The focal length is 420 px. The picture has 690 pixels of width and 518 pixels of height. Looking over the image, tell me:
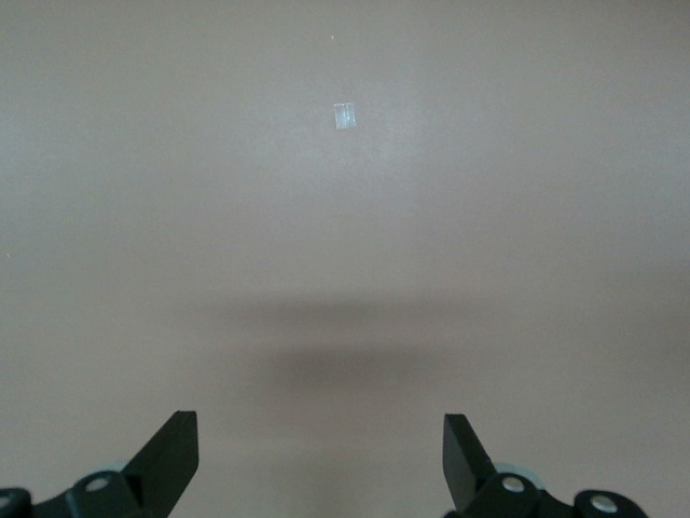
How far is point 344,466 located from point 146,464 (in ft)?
1.745

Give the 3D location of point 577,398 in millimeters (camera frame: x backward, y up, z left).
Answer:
(-571, -186, -315)

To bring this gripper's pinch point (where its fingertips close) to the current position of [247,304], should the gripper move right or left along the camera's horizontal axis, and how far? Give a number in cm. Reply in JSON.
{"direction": "left", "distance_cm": 12.3}

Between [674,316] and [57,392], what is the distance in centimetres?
84.7

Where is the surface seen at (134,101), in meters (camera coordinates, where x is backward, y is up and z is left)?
(-0.513, 0.200, 0.265)

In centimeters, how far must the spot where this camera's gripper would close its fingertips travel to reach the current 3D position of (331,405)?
43.3

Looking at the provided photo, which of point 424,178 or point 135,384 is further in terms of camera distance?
point 135,384

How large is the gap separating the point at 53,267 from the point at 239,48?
1.226 ft

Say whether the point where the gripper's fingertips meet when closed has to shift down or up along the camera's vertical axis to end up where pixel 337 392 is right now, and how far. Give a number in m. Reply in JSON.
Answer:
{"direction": "down", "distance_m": 0.114}

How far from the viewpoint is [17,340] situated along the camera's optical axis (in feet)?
1.855

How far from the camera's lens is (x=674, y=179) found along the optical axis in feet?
1.715

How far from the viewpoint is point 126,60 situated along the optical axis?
505 mm

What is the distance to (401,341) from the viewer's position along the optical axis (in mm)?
560

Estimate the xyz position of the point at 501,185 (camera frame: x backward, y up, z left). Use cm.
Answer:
(-52.6, 9.9, -19.4)

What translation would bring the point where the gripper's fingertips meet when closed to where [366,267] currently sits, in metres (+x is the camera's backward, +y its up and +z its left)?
(-0.380, 0.058, -0.033)

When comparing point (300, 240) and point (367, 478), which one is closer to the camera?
point (300, 240)

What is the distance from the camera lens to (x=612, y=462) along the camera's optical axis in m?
0.585

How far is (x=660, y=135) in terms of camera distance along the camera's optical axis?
20.23 inches

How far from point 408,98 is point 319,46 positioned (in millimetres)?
123

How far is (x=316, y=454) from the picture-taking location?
0.589 metres

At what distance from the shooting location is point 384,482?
595 millimetres

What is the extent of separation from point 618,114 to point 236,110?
471 mm

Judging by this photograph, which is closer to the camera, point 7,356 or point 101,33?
point 101,33

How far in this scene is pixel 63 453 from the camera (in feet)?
1.940

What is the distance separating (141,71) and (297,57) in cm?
19.1
